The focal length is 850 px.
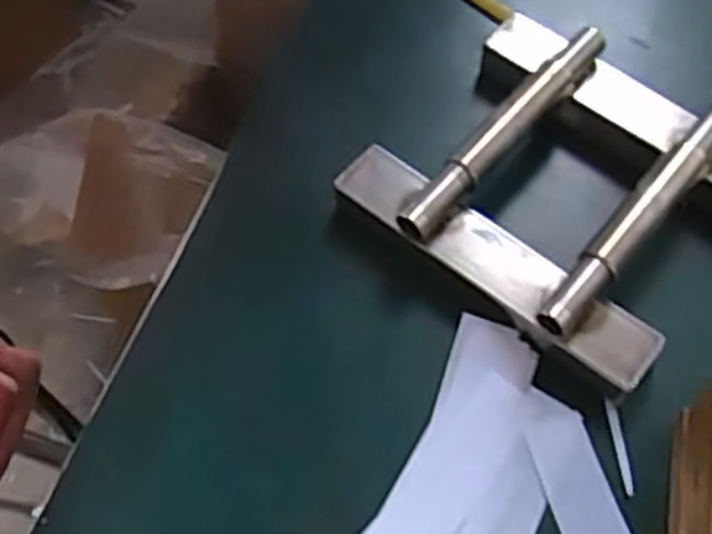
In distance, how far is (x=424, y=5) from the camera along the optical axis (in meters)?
0.58

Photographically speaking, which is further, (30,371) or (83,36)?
(83,36)

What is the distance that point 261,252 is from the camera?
0.51 m

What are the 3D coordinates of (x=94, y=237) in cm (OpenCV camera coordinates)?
(-30.9, -3.4, 102.4)

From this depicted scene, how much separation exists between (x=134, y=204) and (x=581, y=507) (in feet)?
2.25

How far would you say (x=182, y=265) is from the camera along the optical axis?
500 millimetres

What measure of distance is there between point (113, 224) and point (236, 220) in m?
0.53

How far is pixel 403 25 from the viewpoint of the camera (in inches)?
22.48

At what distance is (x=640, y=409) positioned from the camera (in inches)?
17.43

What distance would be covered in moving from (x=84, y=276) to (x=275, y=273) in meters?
0.64

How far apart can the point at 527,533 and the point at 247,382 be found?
167 millimetres

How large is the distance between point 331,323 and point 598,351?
146 mm

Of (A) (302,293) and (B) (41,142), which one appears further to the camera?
(B) (41,142)

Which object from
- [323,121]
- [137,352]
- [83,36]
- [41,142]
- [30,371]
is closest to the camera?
[137,352]

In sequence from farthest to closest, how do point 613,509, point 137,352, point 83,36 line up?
point 83,36
point 137,352
point 613,509

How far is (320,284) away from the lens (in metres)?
0.49

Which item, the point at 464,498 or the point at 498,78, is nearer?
the point at 464,498

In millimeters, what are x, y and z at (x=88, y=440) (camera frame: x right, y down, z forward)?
(-138, 90, 444)

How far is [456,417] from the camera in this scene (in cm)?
43.7

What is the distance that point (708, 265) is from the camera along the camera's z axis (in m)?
0.48

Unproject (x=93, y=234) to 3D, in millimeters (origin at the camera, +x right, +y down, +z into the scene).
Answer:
(-311, -38, 1024)

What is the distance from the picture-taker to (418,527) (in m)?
0.41

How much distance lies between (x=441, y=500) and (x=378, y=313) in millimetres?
111
